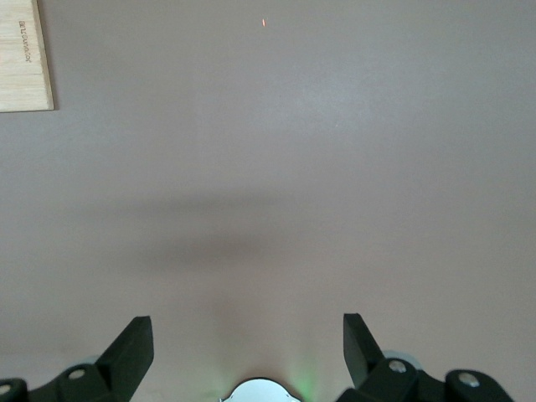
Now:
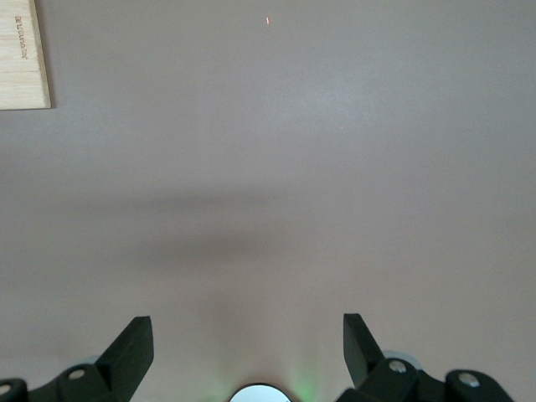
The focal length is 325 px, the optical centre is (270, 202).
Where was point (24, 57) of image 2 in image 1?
[28, 60]
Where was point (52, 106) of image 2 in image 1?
[55, 108]
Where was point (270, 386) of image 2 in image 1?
[270, 380]
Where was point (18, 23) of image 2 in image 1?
[21, 27]
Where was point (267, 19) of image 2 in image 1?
[263, 21]
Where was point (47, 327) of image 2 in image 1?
[51, 324]
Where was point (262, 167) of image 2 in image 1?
[260, 165]
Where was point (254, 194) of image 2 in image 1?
[252, 192]
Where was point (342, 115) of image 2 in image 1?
[337, 114]
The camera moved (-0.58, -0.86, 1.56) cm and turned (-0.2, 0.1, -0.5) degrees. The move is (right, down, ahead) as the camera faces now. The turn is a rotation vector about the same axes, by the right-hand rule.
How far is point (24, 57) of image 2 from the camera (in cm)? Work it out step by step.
Same point in image 1: (28, 60)
Lens distortion: small
Without the rotation = (28, 60) rotated by (0.2, -0.1, 0.5) degrees = (28, 56)
Parallax in x = 28 - 24 = 4 px, too small to triangulate
Depth ~ 58.8 cm
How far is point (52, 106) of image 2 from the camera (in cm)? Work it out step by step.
Same point in image 1: (55, 108)
Lens distortion: small
Without the rotation = (55, 108) rotated by (0.2, -0.1, 0.5) degrees = (55, 105)
Parallax in x = 55 - 52 = 3 px, too small to triangulate
Depth ~ 61.2 cm
